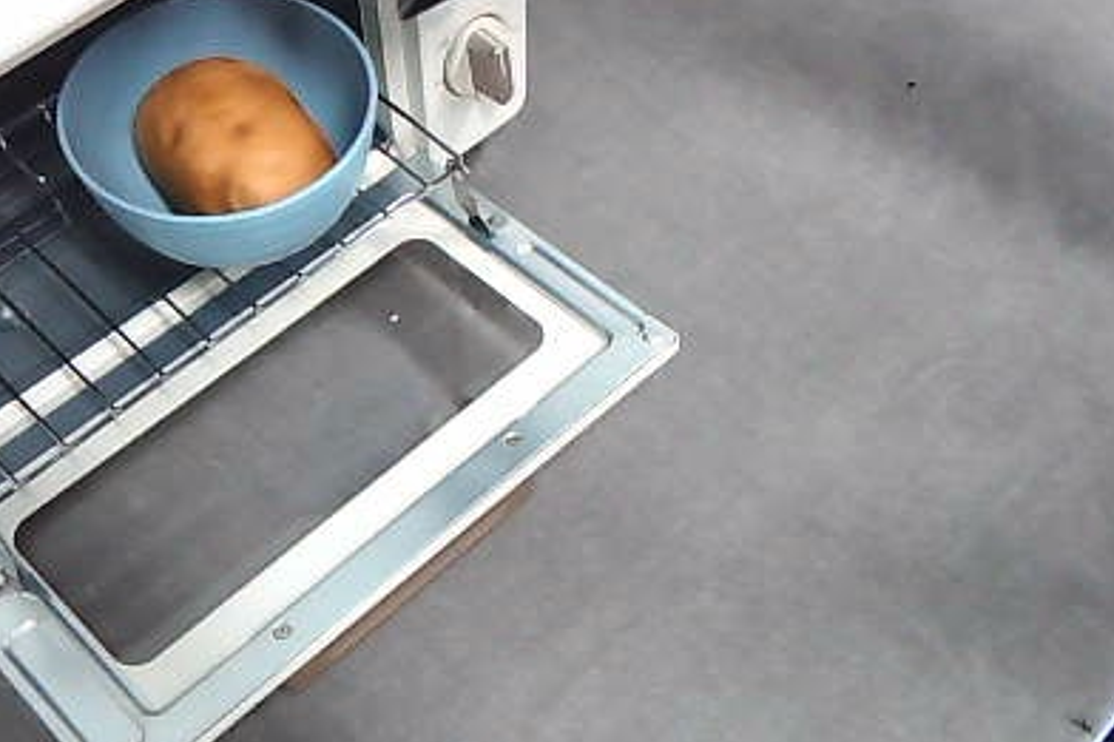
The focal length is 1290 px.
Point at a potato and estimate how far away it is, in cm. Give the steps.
Pixel: (228, 140)
Endpoints: (160, 184), (289, 92)
Apparent span = sqrt((289 - 160)^2 + (184 - 92)^2) = 158 px
Physical span ≈ 6.2 cm
Distance = focal length * physical span / apparent span = 1290 * 6.2 / 158 = 50.6 cm
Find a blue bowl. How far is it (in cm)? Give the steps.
Pixel: (279, 32)
Endpoints: (58, 127), (370, 127)
Apparent span = 370 - 58 = 312 px
Physical span ≈ 11.7 cm
Distance = focal length * physical span / apparent span = 1290 * 11.7 / 312 = 48.4 cm
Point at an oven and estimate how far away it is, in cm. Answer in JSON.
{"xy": [157, 473], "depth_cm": 57.6}
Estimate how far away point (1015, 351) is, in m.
0.585
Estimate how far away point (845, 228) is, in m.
0.624
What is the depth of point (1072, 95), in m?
0.660
